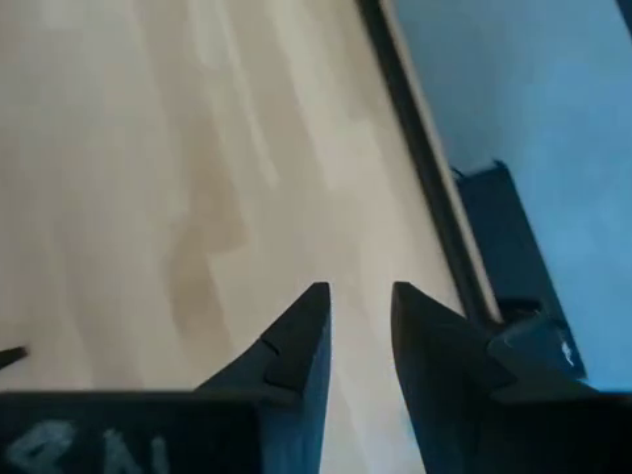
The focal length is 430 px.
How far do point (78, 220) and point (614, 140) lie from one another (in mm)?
1630

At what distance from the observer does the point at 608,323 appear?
135.1 cm

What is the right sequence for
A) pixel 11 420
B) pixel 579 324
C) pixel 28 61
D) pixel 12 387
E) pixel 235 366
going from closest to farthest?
pixel 11 420 → pixel 235 366 → pixel 12 387 → pixel 28 61 → pixel 579 324

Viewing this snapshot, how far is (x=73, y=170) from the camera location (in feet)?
1.438

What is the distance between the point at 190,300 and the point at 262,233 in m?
0.101

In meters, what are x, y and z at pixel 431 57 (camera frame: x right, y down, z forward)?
(0.381, -0.595, 1.396)

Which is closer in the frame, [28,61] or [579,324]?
[28,61]

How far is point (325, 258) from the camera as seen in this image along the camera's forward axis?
448 mm

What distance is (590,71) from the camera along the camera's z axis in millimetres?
1446

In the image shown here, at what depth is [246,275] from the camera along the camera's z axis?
1.444 feet

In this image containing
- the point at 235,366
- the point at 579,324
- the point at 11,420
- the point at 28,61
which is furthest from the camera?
the point at 579,324

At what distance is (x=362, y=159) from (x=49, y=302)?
1.164 feet

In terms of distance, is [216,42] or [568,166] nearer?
[216,42]

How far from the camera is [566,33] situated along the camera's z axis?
4.772 feet

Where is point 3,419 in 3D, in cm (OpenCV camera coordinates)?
(-2.5, 1.5, 3.4)

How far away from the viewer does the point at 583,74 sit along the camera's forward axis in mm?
1442

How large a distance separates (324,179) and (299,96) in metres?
0.098

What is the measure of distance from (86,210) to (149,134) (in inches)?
4.00

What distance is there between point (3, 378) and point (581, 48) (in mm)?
1793

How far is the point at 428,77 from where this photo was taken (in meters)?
1.386

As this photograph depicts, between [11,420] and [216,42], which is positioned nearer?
[11,420]

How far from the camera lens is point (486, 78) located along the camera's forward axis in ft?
4.610

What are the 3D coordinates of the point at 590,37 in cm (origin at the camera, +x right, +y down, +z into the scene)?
(95.6, -69.5, 146.1)
